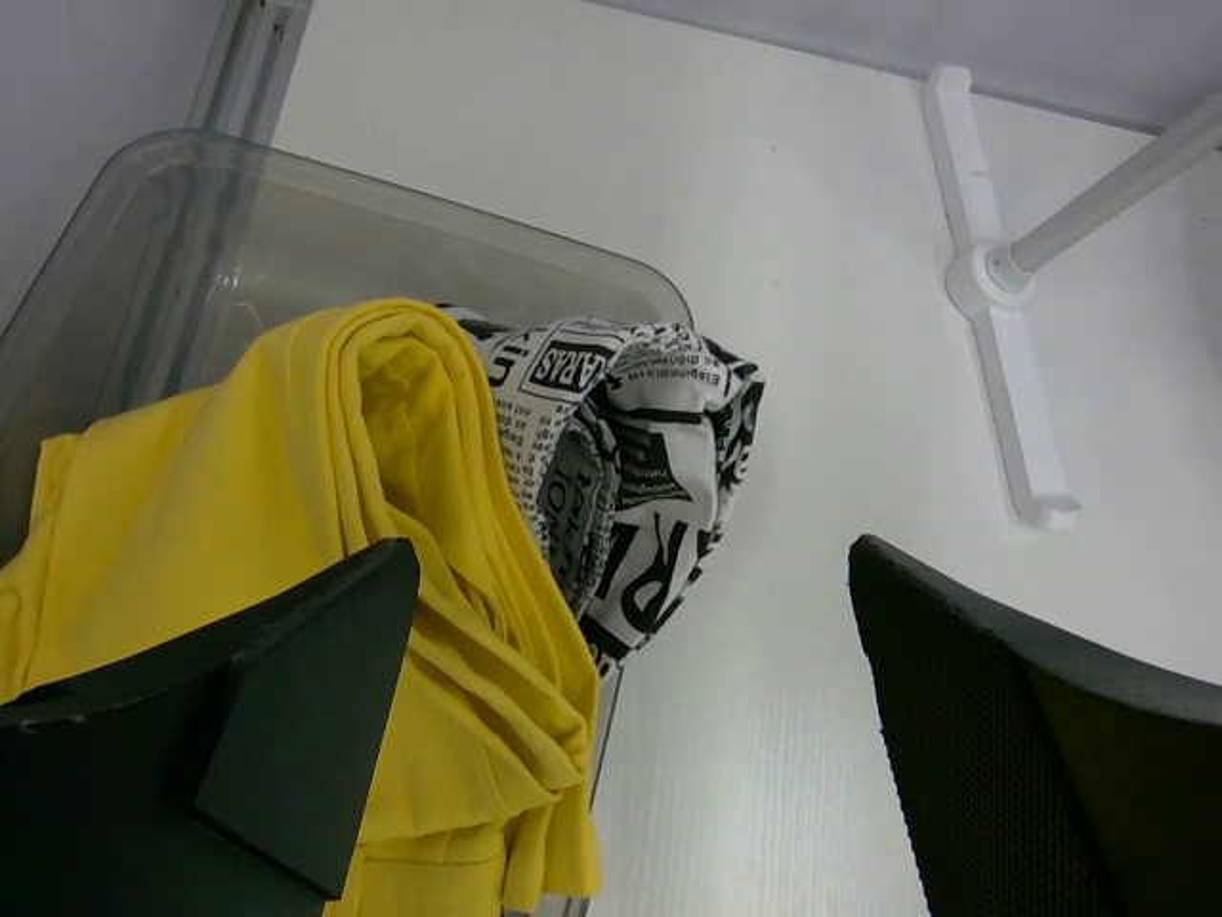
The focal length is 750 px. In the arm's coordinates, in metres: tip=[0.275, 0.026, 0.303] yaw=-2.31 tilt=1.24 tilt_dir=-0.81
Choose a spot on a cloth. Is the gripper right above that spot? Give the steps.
Cloth: pixel (625, 421)
Where the gripper would land: (555, 649)
Offset right in the picture ~ 0.024 m
Offset up in the picture ~ 0.091 m
Picture right, in the arm's axes = (cos(yaw), sin(yaw)) = (cos(-2.31), sin(-2.31)) = (-0.674, -0.739)
Picture up, in the arm's axes = (-sin(yaw), cos(yaw)) = (0.739, -0.674)
Move = offset right * picture right + offset up * picture up = 0.024 * (-0.674, -0.739) + 0.091 * (0.739, -0.674) = (0.051, -0.079) m
Target = tip + move = (0.275, 0.026) + (0.051, -0.079) = (0.326, -0.053) m
Length of the move = sqrt(0.051**2 + (-0.079)**2) = 0.094 m
Lined up (within 0.02 m)? 0.094 >= 0.02, so no
